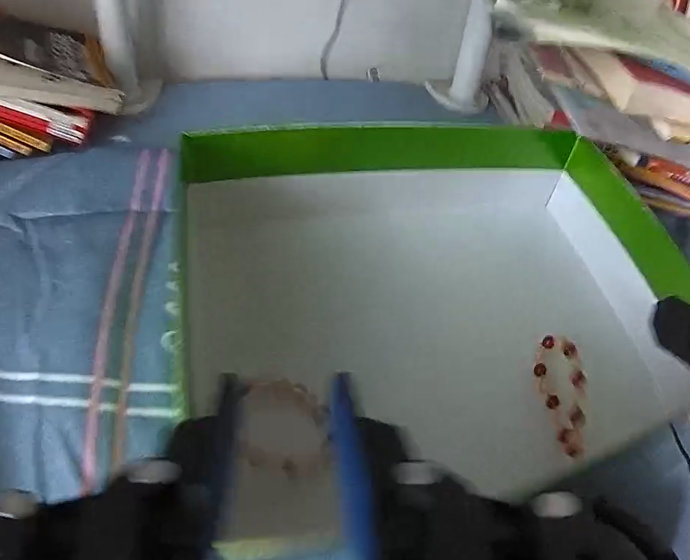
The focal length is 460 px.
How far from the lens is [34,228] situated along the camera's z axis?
260 mm

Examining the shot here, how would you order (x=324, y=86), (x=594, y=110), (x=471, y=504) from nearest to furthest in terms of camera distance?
(x=471, y=504)
(x=594, y=110)
(x=324, y=86)

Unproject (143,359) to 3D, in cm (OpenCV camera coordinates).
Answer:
(-10.2, 4.1, 21.6)

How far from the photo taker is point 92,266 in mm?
247

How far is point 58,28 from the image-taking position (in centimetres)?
34.3

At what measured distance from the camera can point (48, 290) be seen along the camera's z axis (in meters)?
0.23

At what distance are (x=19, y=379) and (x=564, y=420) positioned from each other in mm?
292

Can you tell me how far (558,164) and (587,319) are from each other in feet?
0.38

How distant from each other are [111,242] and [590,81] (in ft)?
1.15

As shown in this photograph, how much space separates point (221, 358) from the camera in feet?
0.71

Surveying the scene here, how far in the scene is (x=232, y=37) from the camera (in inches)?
16.51

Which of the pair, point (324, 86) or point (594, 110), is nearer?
point (594, 110)

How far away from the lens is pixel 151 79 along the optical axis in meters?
0.43

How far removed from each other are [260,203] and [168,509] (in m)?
0.22

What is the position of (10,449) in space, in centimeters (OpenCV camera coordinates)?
(-15.9, 8.5, 16.9)

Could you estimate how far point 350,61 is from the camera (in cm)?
46.9

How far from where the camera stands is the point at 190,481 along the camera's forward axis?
2.92 inches

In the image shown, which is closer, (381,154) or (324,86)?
(381,154)

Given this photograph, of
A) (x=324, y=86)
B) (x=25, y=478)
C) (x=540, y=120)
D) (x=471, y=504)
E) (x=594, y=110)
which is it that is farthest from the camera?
(x=324, y=86)

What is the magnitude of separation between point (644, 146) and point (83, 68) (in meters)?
0.46

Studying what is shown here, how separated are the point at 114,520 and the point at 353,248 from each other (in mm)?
234

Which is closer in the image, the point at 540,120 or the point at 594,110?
the point at 594,110

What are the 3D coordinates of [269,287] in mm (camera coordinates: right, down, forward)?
(-42, 4, 254)
